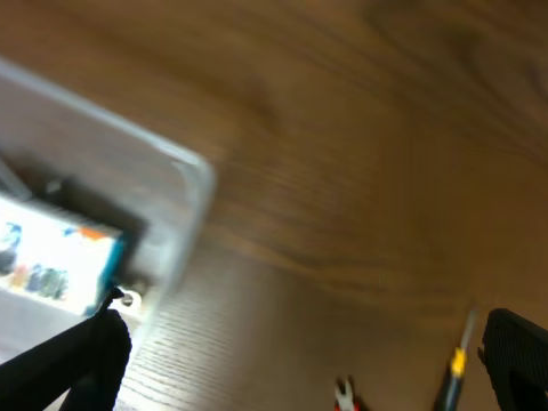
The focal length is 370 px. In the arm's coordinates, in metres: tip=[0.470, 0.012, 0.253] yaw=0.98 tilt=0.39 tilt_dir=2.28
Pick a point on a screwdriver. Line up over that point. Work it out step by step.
Screwdriver: at (451, 392)
Where the gripper would land: (274, 225)
Gap right in the picture ≈ 0.182 m
Gap up in the picture ≈ -0.176 m
Picture right, in the arm's axes = (cos(yaw), sin(yaw)) = (cos(0.98), sin(0.98)) = (0.557, 0.830)
Picture up, in the arm's axes = (-sin(yaw), cos(yaw)) = (-0.830, 0.557)
Move = gap right * picture right + gap up * picture up = 0.182 * (0.557, 0.830) + (-0.176) * (-0.830, 0.557) = (0.247, 0.053) m
Target = tip + move = (0.470, 0.012) + (0.247, 0.053) = (0.717, 0.065) m
Distance to move = sqrt(0.247^2 + 0.053^2) = 0.253 m
Already lined up (within 0.02 m)? 0.253 >= 0.02, so no
